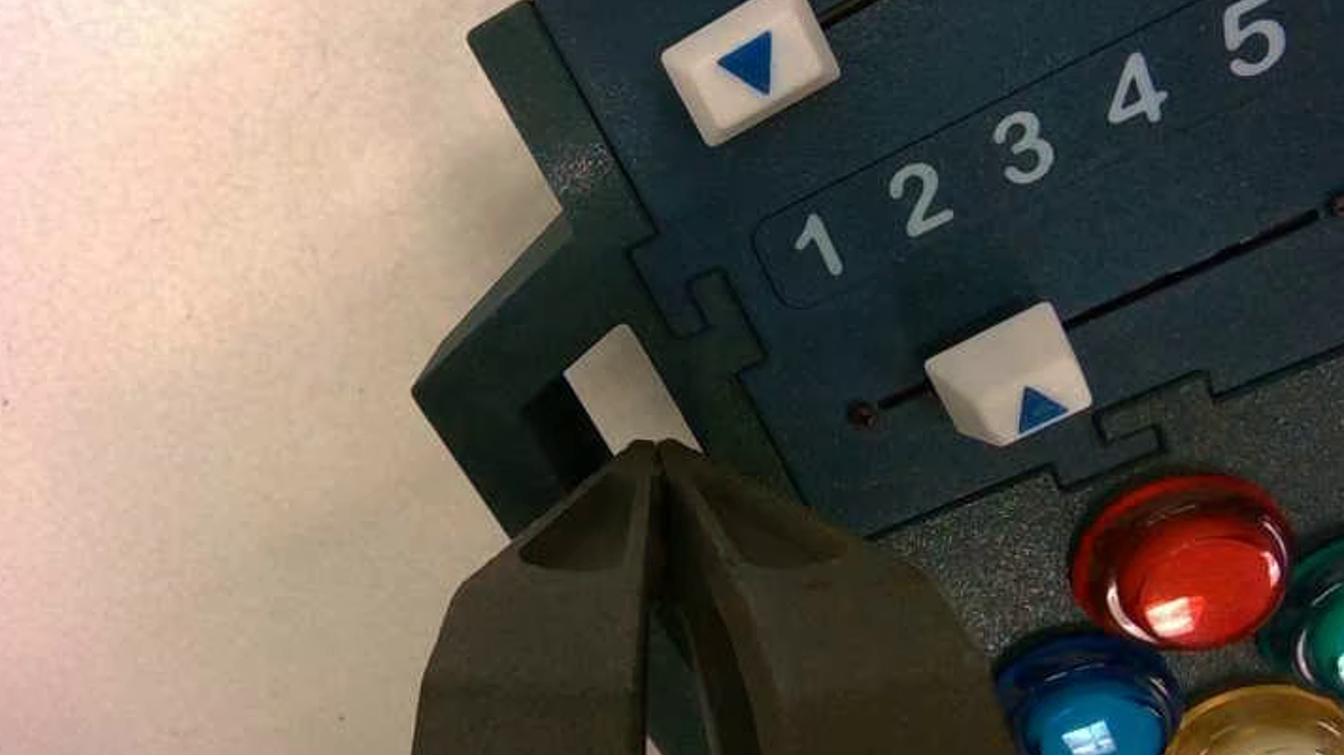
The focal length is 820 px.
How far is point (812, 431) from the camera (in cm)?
12.5
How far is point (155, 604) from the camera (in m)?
0.259
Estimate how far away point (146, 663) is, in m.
0.269
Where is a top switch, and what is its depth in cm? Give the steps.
Pixel: (754, 61)
Edges: (684, 101), (818, 24)
Size in the image = sqrt((818 - 684)^2 + (101 - 24)^2) = 155 px
True size ≈ 1.8 cm
Depth = focal length * true size / size in the image = 820 * 1.8 / 155 = 9.5 cm
